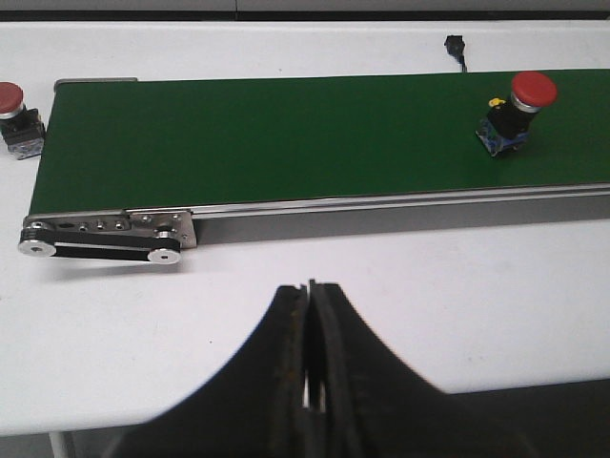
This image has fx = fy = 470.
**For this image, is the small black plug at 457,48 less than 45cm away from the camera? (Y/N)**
N

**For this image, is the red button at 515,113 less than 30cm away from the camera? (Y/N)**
N

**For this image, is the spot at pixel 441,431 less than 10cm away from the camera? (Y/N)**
Y

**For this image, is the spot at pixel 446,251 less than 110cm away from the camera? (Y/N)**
Y

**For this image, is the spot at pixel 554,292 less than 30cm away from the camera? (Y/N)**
N

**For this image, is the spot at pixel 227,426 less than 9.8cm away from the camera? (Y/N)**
Y

